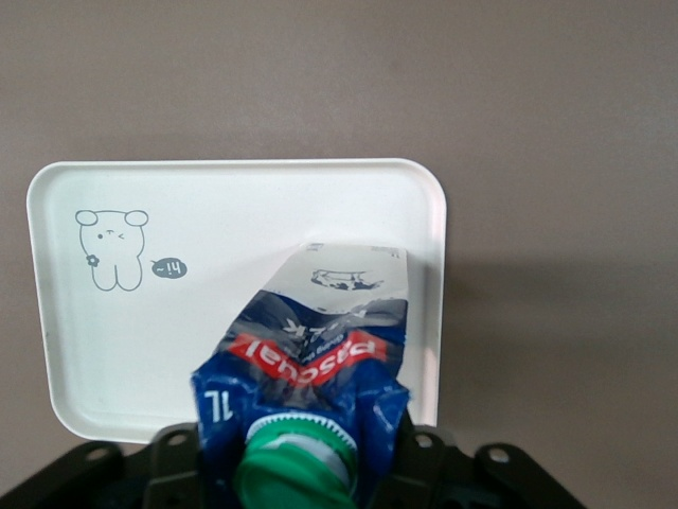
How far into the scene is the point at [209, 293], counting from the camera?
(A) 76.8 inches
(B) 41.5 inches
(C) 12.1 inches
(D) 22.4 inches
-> C
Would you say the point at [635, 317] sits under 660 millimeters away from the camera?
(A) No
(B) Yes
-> B
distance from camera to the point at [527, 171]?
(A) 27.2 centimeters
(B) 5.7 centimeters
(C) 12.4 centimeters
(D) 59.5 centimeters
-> A
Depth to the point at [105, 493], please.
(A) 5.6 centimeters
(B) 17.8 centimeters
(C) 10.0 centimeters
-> C
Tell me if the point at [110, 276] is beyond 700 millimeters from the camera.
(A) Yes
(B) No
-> B
